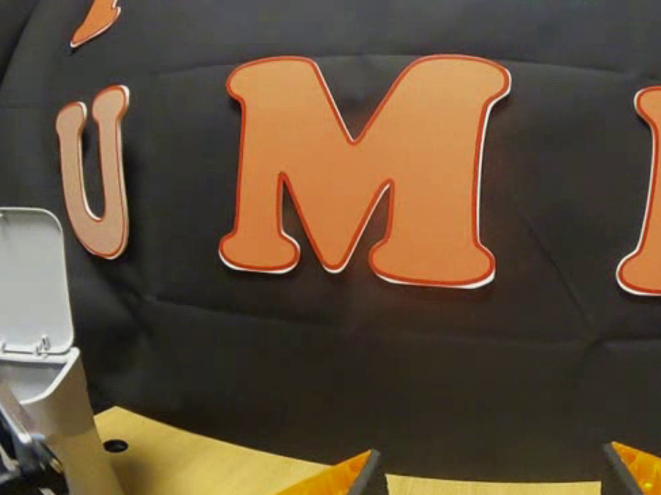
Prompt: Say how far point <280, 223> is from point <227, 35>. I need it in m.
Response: 0.337 metres

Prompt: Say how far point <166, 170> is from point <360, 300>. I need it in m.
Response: 0.364 metres

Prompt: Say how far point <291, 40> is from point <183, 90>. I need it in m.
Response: 0.185 metres

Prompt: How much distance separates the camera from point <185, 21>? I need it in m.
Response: 0.608 metres

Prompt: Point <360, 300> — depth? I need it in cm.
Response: 53.7 centimetres

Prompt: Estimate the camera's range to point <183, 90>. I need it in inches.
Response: 23.6 inches

